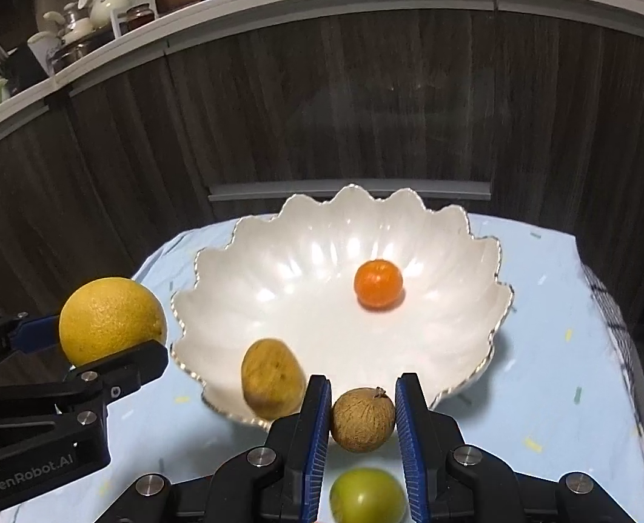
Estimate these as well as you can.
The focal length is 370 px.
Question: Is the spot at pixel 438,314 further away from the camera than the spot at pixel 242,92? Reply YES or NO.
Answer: NO

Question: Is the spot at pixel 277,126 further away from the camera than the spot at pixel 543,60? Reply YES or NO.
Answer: YES

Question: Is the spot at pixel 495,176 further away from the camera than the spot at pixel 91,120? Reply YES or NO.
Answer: NO

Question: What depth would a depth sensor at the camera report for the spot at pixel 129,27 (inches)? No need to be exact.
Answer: 38

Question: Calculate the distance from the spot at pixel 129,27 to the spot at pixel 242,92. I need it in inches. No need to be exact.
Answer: 31

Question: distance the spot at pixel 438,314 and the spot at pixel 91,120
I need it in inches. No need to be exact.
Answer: 35

